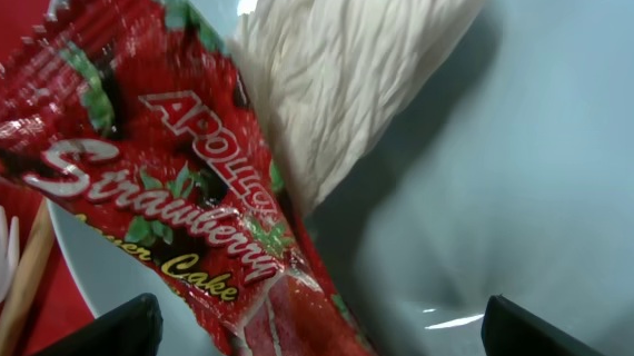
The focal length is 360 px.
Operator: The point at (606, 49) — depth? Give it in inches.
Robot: 3.4 in
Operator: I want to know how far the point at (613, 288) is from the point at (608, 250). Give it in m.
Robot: 0.011 m
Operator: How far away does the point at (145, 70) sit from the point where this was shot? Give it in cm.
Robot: 6.1 cm
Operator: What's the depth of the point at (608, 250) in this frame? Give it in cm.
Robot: 9.4 cm
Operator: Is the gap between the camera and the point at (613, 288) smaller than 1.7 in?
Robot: no
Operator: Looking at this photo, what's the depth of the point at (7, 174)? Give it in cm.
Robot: 6.6 cm
